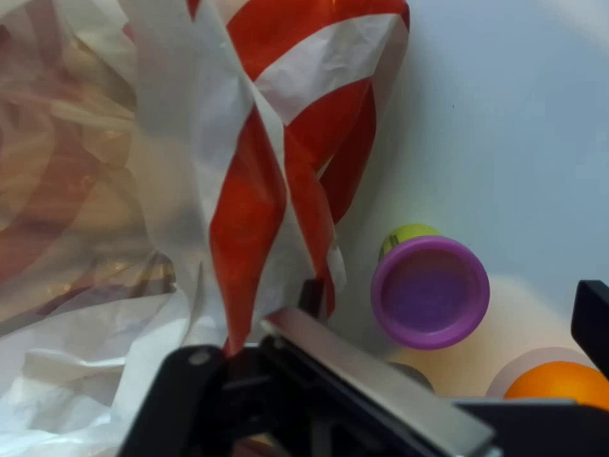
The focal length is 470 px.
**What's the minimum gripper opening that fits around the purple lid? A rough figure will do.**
Something like 5 cm.

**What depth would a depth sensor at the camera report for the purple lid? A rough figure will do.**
It's roughly 19 cm from the lens.

